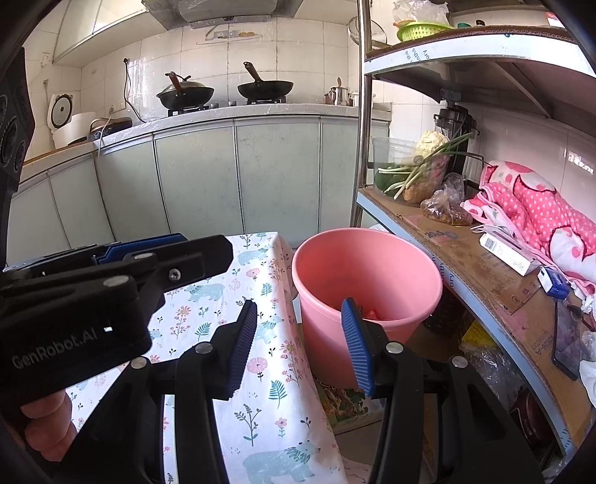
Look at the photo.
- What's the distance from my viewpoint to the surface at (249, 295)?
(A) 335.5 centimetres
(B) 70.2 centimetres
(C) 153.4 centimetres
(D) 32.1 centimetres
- D
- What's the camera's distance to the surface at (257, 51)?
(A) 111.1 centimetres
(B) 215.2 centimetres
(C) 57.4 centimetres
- A
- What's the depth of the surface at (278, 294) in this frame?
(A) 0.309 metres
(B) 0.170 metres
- A
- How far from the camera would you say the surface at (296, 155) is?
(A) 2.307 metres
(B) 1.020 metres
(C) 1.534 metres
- B
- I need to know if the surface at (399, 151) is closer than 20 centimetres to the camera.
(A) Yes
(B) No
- B
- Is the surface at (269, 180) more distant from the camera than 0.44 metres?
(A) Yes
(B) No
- A
